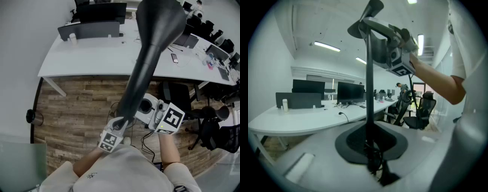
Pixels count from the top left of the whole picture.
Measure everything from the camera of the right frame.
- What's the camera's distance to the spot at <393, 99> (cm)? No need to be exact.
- The depth is 247 centimetres.
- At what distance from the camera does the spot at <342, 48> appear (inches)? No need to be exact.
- 108 inches.
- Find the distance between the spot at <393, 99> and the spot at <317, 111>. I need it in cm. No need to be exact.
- Around 267 centimetres, point to point.
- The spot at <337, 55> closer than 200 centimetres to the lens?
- No.
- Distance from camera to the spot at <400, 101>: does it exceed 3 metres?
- No.
